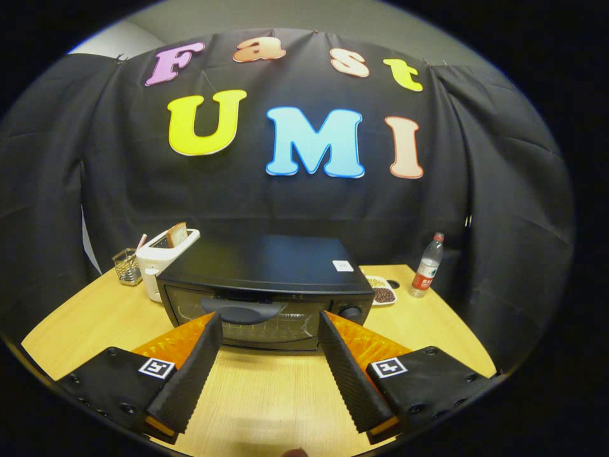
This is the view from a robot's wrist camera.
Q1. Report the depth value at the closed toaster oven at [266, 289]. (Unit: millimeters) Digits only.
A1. 257

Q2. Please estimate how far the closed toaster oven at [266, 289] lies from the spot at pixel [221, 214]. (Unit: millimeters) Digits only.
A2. 601

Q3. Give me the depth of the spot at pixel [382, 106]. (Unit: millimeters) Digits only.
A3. 747

